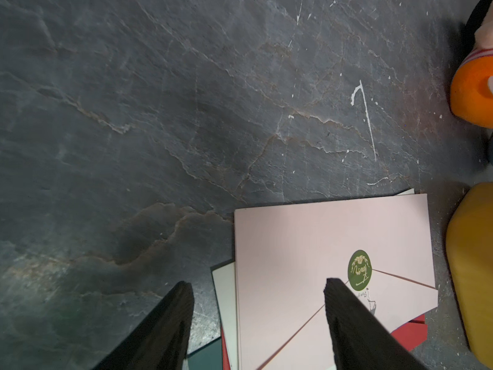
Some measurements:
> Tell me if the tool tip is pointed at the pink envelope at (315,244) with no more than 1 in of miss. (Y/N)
N
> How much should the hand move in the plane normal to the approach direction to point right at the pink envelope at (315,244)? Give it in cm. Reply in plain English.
The sideways and vertical offset from the gripper's axis to the pink envelope at (315,244) is 4.4 cm to the right and 2.6 cm down.
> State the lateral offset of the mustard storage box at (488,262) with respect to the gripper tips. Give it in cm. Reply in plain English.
The left/right gap between the gripper fingers and the mustard storage box at (488,262) measures 23.9 cm to the right.
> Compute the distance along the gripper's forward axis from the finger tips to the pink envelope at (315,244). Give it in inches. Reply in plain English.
For the fingertips to be even with the pink envelope at (315,244), the arm must advance 2.3 in.
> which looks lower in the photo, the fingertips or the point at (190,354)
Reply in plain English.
The point at (190,354) is lower in the photo.
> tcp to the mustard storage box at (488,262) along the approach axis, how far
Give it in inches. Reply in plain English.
In the pointing direction, the distance still to close between the jaws and the mustard storage box at (488,262) is 3.6 in.
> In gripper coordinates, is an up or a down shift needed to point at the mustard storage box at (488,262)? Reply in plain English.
To aim directly at the mustard storage box at (488,262), the end effector must shift, in its own frame, down.
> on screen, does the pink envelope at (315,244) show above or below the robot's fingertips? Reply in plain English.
In the image, the pink envelope at (315,244) is above the robot's fingertips.
